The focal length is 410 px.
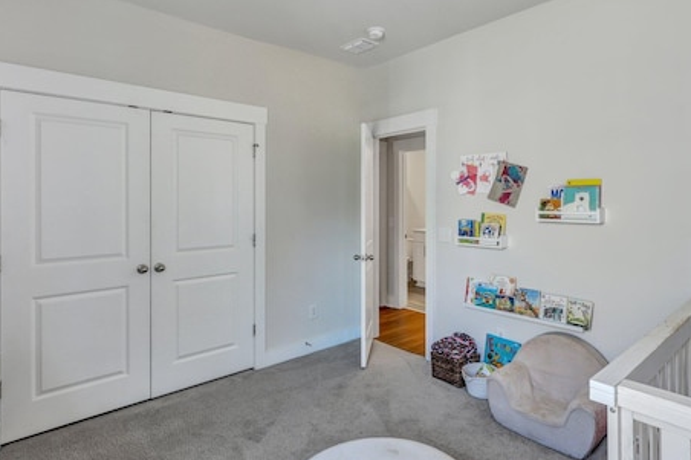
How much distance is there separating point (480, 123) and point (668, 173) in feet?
4.12

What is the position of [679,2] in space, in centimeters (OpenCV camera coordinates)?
(175, -119, 190)

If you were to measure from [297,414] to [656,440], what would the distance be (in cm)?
196

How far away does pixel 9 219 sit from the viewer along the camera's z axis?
248cm

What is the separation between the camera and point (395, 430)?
96.2 inches

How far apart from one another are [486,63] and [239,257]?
7.81 ft

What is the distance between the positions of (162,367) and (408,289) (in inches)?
152

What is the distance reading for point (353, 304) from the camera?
407cm

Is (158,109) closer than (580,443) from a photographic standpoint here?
No

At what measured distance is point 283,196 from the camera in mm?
3508

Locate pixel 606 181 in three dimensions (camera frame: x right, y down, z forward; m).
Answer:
(1.54, -0.29, 2.26)

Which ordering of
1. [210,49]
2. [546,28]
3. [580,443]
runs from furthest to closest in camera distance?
[210,49], [546,28], [580,443]

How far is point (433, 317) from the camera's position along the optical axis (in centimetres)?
338

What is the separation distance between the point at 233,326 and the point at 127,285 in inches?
32.1

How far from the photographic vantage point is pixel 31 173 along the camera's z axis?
2510 mm

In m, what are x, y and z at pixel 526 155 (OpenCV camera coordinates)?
(1.23, -0.51, 2.65)

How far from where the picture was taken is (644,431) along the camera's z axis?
1162 mm

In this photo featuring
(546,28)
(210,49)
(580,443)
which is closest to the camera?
(580,443)

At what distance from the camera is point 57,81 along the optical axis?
98.9 inches

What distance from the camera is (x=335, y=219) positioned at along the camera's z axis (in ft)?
12.6

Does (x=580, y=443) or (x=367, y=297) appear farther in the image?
(x=367, y=297)

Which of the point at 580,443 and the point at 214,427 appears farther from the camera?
the point at 214,427

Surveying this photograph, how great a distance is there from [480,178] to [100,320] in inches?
106
